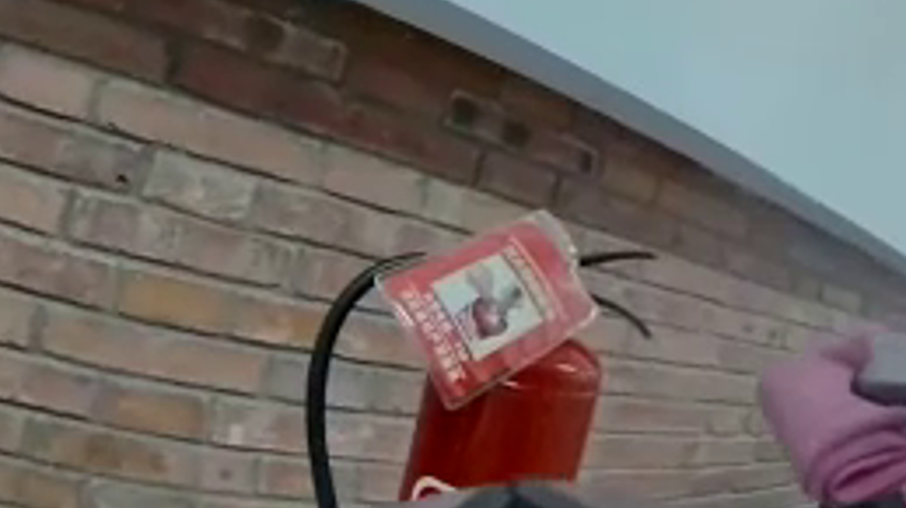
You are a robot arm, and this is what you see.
Question: The paper tag less wide than 1.4 inches?
Answer: No

Question: Give me the range from the camera to the fire extinguisher.
Answer: Approximately 13.2 inches

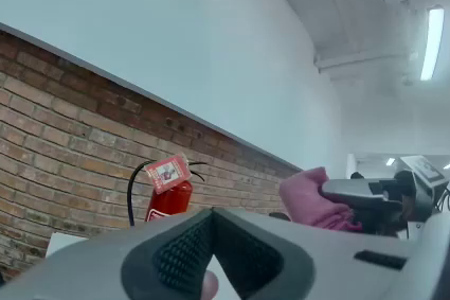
Question: Give me the range from the camera to the paper tag at pixel x=167, y=172.
Answer: Approximately 18.9 inches

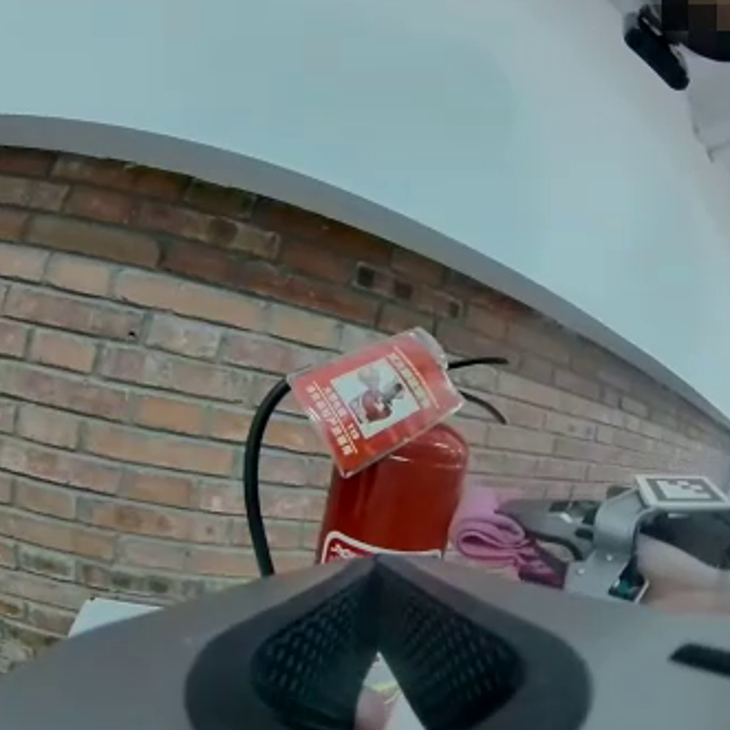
Question: Give me the range from the camera to the fire extinguisher at pixel x=398, y=506.
Answer: Approximately 10.6 inches

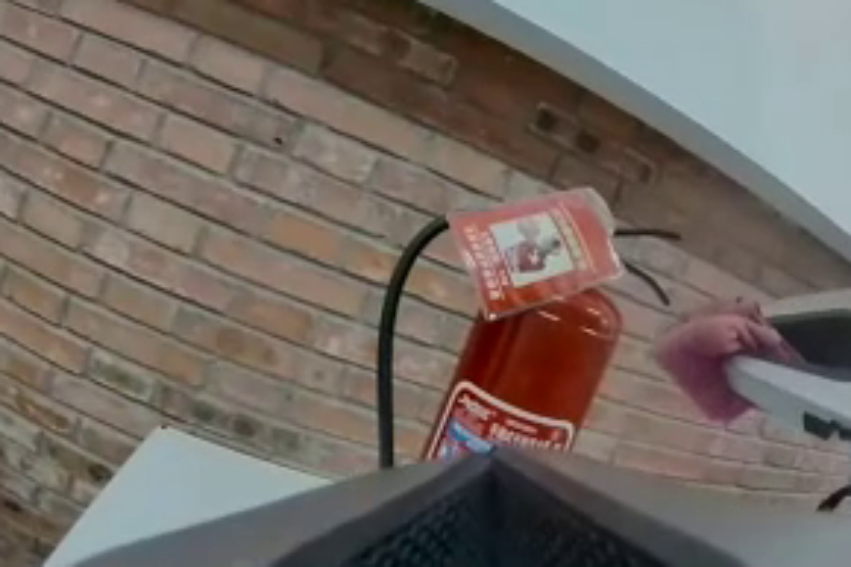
Question: Give me the range from the camera to the paper tag at pixel x=532, y=254.
Answer: Approximately 13.9 inches

